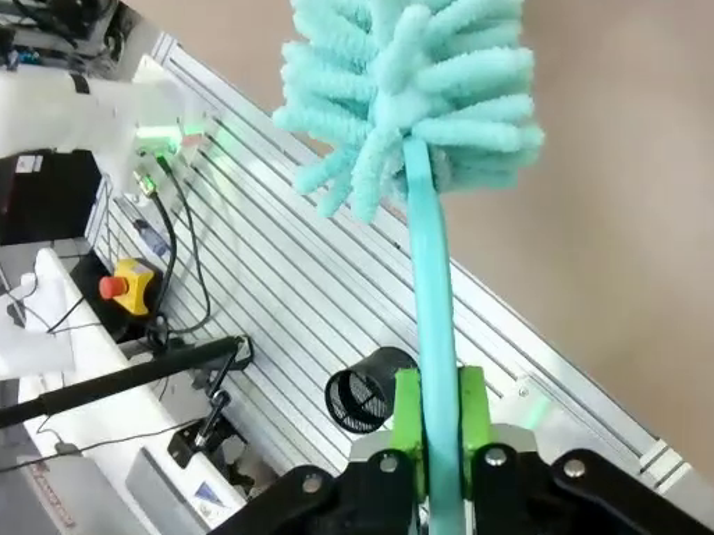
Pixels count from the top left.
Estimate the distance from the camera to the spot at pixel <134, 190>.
It's 0.782 metres away.
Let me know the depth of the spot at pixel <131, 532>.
Somewhere near 0.779 metres.
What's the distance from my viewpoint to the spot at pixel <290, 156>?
It's 0.683 metres away.
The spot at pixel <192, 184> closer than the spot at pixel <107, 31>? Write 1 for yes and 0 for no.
1
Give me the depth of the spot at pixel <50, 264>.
Around 0.866 metres.
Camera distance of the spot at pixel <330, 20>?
0.136 metres.
